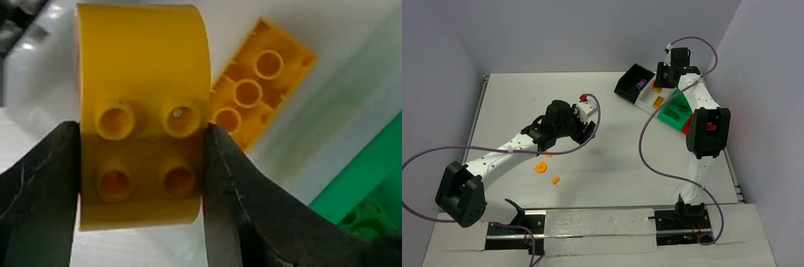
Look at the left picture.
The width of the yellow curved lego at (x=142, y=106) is thirty-two millimetres.
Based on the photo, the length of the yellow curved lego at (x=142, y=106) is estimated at fifty-seven millimetres.
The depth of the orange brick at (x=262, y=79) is two hundred forty-nine millimetres.
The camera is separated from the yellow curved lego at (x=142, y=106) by one hundred thirty-five millimetres.
